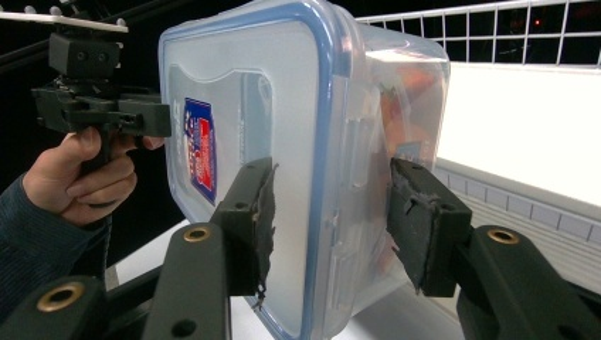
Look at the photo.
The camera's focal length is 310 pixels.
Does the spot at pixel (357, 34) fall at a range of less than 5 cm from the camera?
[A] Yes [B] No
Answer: [B]
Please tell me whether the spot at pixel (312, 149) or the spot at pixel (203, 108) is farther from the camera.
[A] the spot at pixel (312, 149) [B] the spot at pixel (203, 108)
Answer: [B]
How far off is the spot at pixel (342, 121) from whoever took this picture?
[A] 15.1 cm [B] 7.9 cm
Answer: [B]
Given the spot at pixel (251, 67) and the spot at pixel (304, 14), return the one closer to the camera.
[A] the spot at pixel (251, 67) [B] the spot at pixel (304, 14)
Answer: [B]
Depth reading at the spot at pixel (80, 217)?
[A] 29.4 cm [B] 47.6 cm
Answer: [A]
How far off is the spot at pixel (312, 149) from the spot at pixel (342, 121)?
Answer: 1.2 cm.
